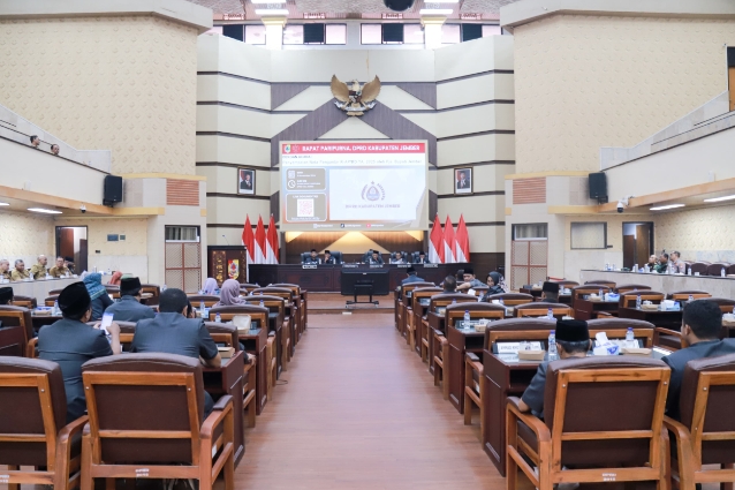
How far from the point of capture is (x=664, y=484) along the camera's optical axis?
227 centimetres

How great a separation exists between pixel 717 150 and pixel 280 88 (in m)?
12.2

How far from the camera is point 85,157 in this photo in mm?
13924

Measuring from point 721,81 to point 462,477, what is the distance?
16.2m

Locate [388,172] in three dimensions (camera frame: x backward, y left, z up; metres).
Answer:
(-15.99, -0.63, 2.18)

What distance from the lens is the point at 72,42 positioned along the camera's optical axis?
14.4m

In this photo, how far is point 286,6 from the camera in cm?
1715

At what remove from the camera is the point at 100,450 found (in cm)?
221

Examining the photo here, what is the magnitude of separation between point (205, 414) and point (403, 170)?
13.8 metres

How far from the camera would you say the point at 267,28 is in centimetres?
1747

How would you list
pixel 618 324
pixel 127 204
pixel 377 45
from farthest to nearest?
pixel 377 45
pixel 127 204
pixel 618 324

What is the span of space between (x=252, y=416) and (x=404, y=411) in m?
1.23

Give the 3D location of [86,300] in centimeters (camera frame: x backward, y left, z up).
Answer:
(-252, 136, -27)

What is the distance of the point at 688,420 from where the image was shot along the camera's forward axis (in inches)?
87.7

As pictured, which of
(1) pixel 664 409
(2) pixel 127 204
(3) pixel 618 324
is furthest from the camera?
(2) pixel 127 204

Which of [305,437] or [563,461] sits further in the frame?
[305,437]

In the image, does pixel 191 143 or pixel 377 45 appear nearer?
pixel 191 143

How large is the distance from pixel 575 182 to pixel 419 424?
38.6ft

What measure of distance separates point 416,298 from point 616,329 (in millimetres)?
3446

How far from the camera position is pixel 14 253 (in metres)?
12.1

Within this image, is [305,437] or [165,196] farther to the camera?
[165,196]

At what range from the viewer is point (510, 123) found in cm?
1644

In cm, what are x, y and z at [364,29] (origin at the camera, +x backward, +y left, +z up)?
(-1813, 11, 732)
